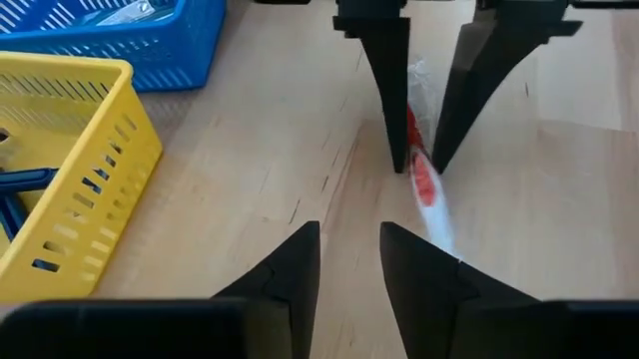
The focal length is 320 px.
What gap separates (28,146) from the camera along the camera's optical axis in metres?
0.202

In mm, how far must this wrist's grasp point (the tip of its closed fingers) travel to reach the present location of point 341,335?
54

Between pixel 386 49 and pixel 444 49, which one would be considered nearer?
pixel 386 49

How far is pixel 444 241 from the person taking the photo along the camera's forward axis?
15.1cm

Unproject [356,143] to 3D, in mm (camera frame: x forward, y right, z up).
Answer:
(182, 19, 22)

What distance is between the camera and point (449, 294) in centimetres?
6.0

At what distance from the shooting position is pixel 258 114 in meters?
0.200

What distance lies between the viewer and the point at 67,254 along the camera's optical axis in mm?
134

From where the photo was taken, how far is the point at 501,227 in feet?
0.495

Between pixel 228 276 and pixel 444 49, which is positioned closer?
pixel 228 276

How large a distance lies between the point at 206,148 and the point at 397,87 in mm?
115

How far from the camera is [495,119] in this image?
0.179m

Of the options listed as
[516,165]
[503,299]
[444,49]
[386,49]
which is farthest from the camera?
[444,49]

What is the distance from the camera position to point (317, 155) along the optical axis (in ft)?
0.593

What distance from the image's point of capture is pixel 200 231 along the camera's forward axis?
0.167m

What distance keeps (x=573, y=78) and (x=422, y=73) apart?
0.085 meters

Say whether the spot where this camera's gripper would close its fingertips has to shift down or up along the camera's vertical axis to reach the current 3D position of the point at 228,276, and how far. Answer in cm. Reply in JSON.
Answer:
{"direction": "down", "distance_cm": 2.6}

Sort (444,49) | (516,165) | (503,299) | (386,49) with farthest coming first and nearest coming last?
(444,49)
(516,165)
(386,49)
(503,299)

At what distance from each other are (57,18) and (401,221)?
0.300 metres

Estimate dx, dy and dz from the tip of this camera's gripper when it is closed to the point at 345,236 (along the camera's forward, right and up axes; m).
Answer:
(0.048, 0.001, -0.007)

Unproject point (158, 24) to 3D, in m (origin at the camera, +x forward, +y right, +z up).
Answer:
(0.160, -0.082, 0.079)

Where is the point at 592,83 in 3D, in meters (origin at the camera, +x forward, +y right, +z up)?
(0.183, 0.155, 0.057)

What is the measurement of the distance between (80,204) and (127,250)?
41 millimetres

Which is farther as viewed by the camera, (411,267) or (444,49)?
(444,49)

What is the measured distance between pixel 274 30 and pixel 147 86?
0.096 meters

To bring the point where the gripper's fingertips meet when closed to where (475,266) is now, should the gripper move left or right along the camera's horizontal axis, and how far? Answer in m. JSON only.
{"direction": "right", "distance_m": 0.059}

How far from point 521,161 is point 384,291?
3.87 inches
